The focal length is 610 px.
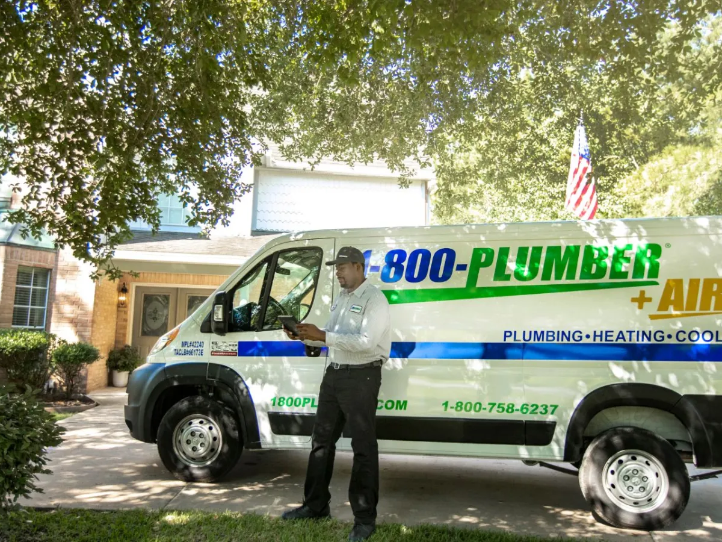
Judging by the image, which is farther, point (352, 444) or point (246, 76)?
point (246, 76)

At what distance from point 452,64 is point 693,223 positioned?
272 cm

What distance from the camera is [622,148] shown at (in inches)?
563

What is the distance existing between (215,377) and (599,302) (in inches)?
137

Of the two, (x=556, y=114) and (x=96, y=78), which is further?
(x=556, y=114)

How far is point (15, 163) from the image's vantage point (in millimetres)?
7011

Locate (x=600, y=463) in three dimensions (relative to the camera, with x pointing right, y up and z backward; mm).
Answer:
(1928, -1552, -5014)

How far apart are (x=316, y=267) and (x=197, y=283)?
9856mm

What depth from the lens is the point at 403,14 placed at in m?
5.90

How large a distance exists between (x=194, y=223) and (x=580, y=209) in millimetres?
7073

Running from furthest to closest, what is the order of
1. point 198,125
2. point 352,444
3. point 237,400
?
1. point 198,125
2. point 237,400
3. point 352,444

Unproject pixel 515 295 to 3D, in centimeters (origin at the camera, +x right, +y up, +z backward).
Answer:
(131, -21, -527)

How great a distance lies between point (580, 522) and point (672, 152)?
9.35 m

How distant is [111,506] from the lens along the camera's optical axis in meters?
4.95

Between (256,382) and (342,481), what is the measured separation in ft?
4.72

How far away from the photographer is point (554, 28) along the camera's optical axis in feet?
25.5

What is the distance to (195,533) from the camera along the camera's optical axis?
14.0 ft

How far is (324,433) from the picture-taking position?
4.64 m

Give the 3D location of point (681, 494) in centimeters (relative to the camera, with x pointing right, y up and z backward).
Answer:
(249, -174, -487)

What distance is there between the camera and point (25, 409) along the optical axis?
11.7 ft

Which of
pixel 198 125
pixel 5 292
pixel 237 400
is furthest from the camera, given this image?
pixel 5 292

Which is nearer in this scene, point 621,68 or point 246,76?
point 246,76

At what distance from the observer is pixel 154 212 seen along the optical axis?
7708mm
